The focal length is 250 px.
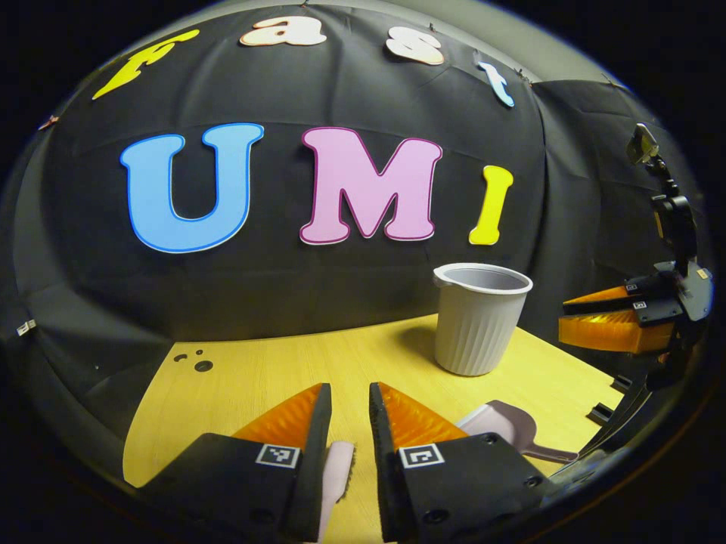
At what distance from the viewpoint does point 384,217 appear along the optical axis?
1.897ft

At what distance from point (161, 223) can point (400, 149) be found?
1.915ft

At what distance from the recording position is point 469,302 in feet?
1.432

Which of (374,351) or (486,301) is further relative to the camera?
(374,351)

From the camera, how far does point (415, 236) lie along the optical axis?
61.9cm

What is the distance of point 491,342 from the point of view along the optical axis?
441 mm

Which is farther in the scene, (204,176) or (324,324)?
(324,324)

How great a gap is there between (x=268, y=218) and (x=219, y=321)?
0.334m

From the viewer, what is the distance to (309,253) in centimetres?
55.3

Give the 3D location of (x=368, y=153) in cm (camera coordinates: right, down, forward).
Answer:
(1.8, -31.3, 49.8)

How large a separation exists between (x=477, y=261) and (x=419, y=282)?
0.236 meters

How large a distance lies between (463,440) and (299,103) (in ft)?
2.003

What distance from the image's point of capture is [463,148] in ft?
1.886

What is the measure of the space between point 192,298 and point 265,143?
0.450 m

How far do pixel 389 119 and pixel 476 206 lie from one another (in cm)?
38.2

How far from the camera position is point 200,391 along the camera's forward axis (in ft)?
1.250

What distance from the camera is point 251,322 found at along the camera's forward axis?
0.578m

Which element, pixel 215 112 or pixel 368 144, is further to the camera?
pixel 368 144

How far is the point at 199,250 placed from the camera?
446 millimetres

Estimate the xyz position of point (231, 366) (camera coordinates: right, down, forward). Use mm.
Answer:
(-323, 268, 492)

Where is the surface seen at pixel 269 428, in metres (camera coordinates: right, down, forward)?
(-0.040, 0.080, 0.081)
